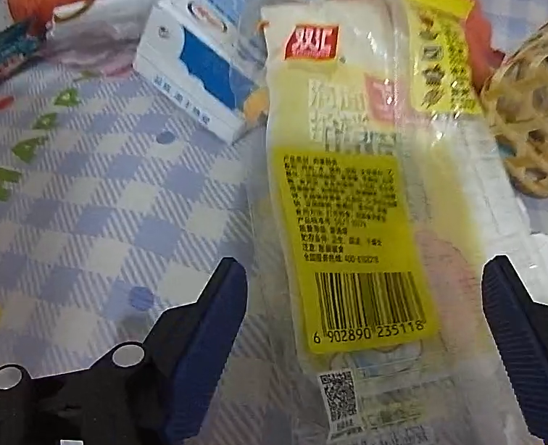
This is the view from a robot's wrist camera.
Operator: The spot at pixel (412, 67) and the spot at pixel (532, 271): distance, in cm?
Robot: Somewhere around 9.4cm.
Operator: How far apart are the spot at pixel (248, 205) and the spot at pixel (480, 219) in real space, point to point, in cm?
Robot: Somewhere around 9.0cm.
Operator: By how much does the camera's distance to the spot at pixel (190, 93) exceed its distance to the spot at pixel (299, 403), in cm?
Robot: That's about 7.0cm.
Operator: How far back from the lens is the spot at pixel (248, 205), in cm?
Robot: Looks like 17.6cm.
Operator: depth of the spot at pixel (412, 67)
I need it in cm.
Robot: Its depth is about 15.6cm.
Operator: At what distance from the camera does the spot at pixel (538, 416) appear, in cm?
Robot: 6.3cm.
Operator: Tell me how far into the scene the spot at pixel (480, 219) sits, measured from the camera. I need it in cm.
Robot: The spot at pixel (480, 219) sits about 15.6cm away.
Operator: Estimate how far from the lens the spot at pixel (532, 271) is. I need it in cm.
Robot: Approximately 15.4cm.
